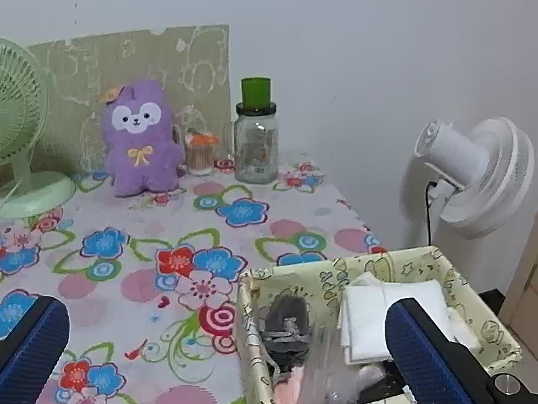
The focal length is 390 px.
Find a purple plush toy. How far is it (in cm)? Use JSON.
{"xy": [140, 138], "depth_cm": 67.0}
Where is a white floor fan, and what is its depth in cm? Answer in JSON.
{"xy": [477, 176], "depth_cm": 70.8}
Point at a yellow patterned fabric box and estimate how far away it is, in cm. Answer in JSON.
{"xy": [480, 329], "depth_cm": 24.9}
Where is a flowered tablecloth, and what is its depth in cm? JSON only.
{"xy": [129, 264], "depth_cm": 50.2}
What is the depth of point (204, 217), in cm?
60.5
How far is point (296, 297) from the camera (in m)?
0.305
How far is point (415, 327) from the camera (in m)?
0.091
